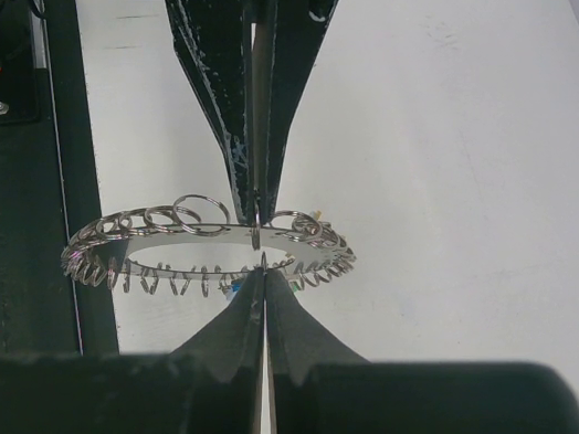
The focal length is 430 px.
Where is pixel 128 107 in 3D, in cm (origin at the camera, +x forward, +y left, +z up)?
(47.3, 17.9, 12.2)

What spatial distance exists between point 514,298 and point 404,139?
0.765ft

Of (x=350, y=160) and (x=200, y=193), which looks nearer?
(x=200, y=193)

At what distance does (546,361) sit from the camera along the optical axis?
0.514m

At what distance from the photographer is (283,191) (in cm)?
49.2

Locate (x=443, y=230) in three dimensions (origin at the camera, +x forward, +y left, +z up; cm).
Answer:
(52.7, -18.5, -1.6)

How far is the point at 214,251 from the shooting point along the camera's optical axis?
0.453m

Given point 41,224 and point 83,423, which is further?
point 41,224

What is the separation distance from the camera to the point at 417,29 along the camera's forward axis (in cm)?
60.1

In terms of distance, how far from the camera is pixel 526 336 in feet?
1.694

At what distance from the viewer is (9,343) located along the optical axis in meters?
0.380

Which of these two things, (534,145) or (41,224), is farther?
(534,145)

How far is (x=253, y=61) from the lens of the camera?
13.4cm

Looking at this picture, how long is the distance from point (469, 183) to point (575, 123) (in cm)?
20.4

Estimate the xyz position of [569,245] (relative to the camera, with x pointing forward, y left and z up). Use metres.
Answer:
(0.564, -0.358, -0.037)

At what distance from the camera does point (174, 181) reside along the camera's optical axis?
46.3 cm

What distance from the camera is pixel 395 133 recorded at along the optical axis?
1.798ft

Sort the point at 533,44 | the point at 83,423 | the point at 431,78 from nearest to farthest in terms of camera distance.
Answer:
the point at 83,423 < the point at 431,78 < the point at 533,44

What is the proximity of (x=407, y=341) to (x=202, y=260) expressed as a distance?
0.242 meters

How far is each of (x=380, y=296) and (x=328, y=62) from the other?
29.7cm

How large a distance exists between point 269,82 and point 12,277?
0.381m

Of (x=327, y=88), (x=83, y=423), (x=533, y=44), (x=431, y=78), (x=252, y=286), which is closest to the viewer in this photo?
(x=83, y=423)

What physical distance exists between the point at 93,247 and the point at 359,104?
1.408 feet
